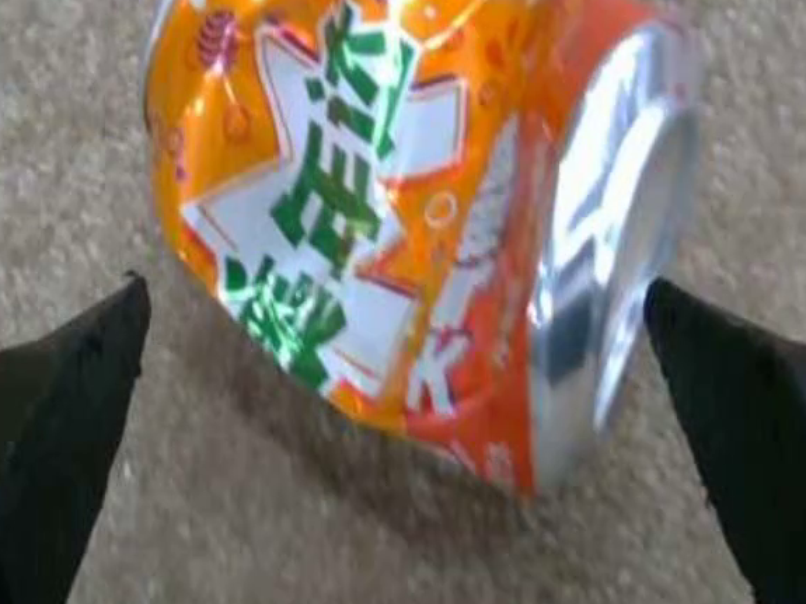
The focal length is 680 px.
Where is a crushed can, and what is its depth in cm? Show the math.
Pixel: (412, 177)
Opposite edges: (146, 67), (659, 273)
Apparent size = √((659 - 146)² + (273 - 67)²) = 553 px
True size ≈ 10.8 cm
Depth = focal length × true size / apparent size = 680 × 10.8 / 553 = 13.3 cm
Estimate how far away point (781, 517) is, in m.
0.09
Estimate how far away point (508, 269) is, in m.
0.11
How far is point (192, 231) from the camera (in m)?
0.13
